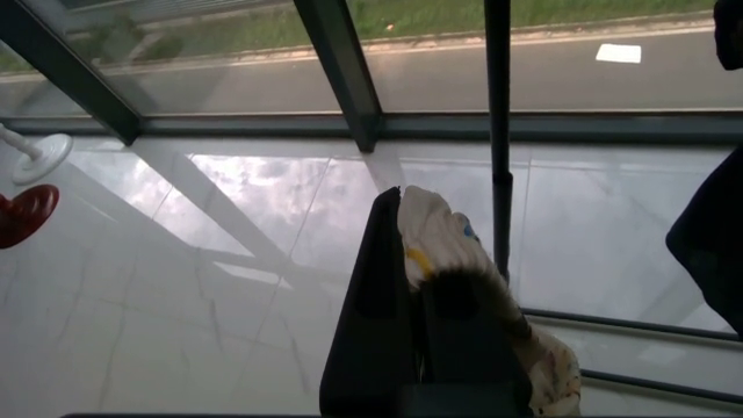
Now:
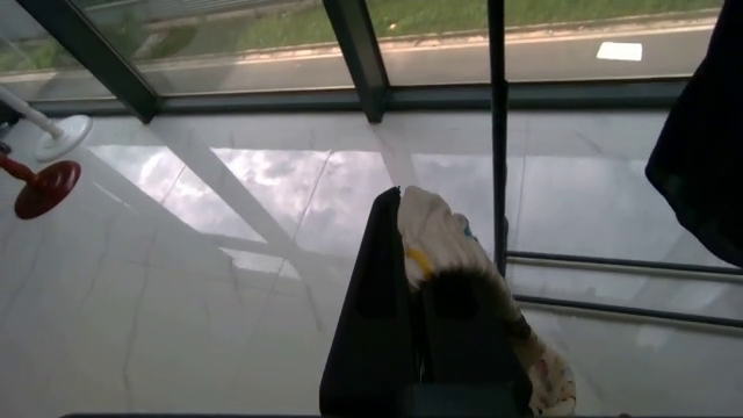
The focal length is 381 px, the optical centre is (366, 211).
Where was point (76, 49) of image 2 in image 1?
[48, 70]
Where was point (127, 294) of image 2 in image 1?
[107, 339]
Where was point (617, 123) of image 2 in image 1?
[624, 161]
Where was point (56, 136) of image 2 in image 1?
[34, 157]
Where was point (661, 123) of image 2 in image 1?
[671, 163]
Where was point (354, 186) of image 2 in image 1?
[345, 222]
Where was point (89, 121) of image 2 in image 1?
[70, 141]
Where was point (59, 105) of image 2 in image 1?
[36, 122]
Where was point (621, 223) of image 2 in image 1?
[630, 276]
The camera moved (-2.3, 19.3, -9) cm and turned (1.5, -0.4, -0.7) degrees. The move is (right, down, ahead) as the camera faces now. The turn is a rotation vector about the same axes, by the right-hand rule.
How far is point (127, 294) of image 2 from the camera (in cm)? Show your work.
Same point in image 1: (107, 339)
Lens distortion: small
Corrected for the turn = (107, 339) rotated by (-1.5, 0.4, 0.7) degrees = (107, 346)
Disparity in y = 346 − 294 = 52 px
Pixels from centre = 346 − 211 = 135 px
Depth = (focal length × move down − pixels from centre × move ahead) / disparity = (381 × 19.3 − 135 × (-9)) / 52 = (7353.3 − (-1215)) / 52 = 8568.3 / 52 = 164.8 cm
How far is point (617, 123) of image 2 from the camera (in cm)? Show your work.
Same point in image 1: (624, 161)
Lens distortion: small
Corrected for the turn = (624, 161) rotated by (-1.5, 0.4, 0.7) degrees = (628, 174)
Disparity in y = 174 − 123 = 51 px
Pixels from centre = 174 − 211 = -37 px
Depth = (focal length × move down − pixels from centre × move ahead) / disparity = (381 × 19.3 − (-37) × (-9)) / 51 = (7353.3 − 333) / 51 = 7020.3 / 51 = 137.7 cm
